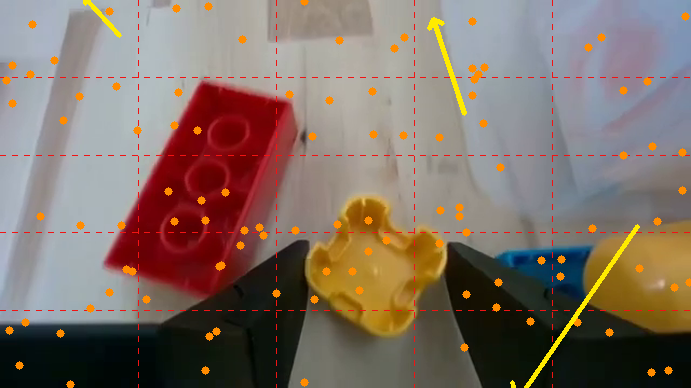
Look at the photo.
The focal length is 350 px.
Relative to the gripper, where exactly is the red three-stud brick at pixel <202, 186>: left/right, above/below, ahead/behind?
Left 5.4 centimetres, up 2.1 centimetres, forward 0.4 centimetres.

